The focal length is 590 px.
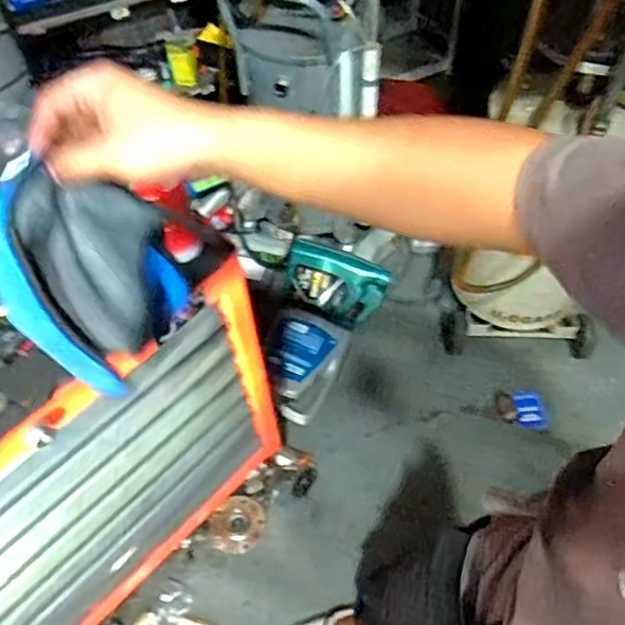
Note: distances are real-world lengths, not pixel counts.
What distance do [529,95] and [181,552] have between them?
4.191 ft

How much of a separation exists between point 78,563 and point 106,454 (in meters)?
0.257

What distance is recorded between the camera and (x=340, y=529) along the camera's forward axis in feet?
4.826

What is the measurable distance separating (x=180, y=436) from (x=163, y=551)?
1.524ft

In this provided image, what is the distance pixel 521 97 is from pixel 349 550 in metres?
1.105

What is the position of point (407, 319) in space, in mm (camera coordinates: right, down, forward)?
(276, 20, 1732)

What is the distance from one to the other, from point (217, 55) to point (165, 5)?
296 millimetres

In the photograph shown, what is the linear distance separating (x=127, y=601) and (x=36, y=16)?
1.561 metres

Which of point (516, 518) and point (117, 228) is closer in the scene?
point (117, 228)

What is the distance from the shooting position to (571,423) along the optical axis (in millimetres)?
1574

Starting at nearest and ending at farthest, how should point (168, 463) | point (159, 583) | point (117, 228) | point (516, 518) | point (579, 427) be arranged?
point (117, 228) → point (516, 518) → point (168, 463) → point (159, 583) → point (579, 427)

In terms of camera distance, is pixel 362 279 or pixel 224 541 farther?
pixel 362 279

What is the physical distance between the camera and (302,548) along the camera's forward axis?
1.433m

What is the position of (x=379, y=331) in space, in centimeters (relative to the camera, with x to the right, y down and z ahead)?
(19.6, 5.4, 173.2)

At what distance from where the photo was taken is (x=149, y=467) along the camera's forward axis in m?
1.040

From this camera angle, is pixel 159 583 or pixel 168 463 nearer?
pixel 168 463

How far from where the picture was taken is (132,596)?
1328mm

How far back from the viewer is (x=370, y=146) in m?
0.407

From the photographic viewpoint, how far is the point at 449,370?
5.540 ft

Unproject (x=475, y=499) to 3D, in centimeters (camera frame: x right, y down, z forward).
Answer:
(42.3, 48.6, 154.8)

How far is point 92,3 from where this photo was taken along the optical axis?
1.717 meters

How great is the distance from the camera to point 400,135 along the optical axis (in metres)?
0.401

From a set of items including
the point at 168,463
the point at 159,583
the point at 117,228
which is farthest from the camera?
the point at 159,583
